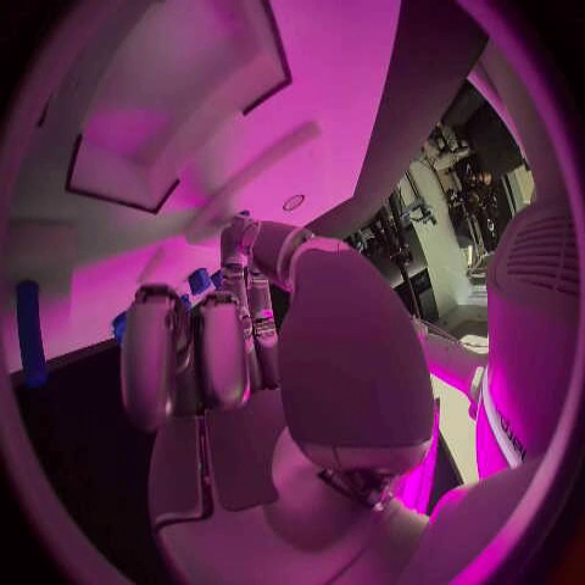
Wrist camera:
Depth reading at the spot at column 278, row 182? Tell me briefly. Estimated at 10.7 cm.
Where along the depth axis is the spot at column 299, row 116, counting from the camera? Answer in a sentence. I'd say 6.9 cm.
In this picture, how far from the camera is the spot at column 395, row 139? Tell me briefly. Close to 12.1 cm.
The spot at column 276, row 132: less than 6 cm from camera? no
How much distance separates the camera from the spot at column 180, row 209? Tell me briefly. 8.4 cm from the camera.
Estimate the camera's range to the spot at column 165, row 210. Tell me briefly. Maybe 7.6 cm.
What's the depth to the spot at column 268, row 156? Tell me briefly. Roughly 8.4 cm from the viewpoint.
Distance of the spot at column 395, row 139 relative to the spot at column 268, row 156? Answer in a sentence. They're about 14.3 cm apart.
